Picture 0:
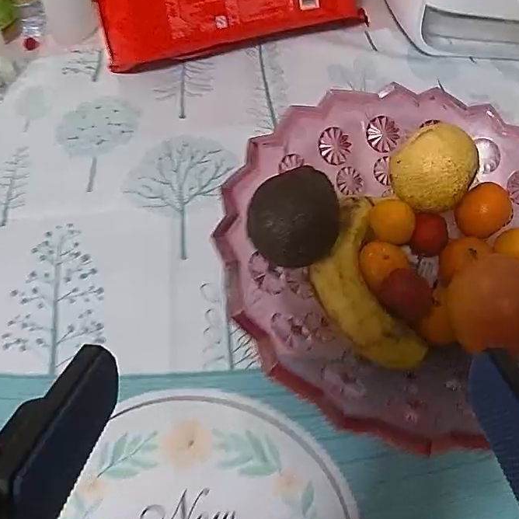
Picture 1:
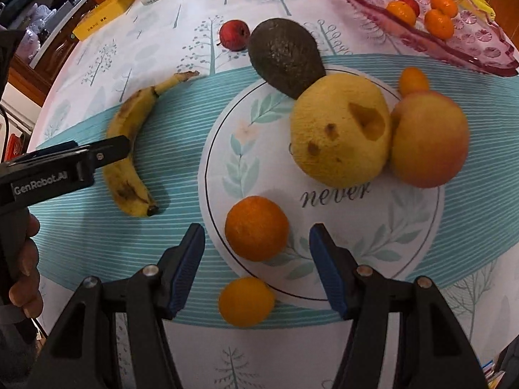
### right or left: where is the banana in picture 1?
left

